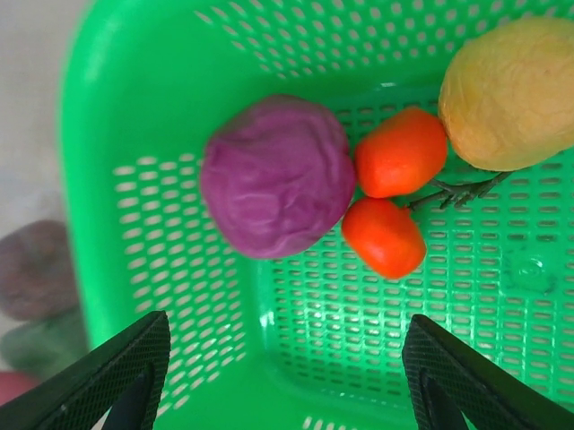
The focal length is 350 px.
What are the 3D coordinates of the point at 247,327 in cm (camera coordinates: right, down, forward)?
(-2.4, 7.4, 22.7)

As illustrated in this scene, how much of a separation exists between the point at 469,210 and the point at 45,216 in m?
0.336

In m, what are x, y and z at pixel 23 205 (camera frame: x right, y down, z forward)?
(-0.241, -0.007, 0.323)

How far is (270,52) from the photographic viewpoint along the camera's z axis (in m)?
0.157

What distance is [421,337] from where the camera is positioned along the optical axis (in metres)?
0.086

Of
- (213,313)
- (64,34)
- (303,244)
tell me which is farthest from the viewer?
(64,34)

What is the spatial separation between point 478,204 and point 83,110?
183mm

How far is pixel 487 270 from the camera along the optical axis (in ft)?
0.580

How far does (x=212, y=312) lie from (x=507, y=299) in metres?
0.157

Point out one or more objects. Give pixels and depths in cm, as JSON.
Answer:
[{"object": "green basket", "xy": [135, 134], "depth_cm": 15.7}]

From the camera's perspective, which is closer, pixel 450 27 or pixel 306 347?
pixel 450 27

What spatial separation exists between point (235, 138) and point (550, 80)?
0.110 metres

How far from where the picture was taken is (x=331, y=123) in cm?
14.8

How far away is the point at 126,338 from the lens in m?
0.079

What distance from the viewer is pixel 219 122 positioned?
19.1 cm

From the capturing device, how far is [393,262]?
0.507 ft

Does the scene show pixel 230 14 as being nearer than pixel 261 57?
Yes

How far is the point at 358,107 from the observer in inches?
7.28
